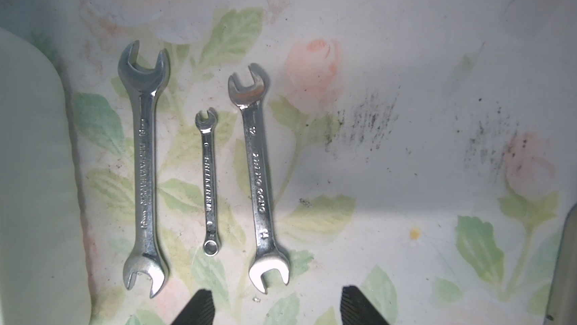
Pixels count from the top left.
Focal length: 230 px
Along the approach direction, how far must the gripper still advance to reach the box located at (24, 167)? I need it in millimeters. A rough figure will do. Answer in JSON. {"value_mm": 50}
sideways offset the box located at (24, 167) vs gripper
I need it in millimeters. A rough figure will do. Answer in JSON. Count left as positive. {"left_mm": 139}
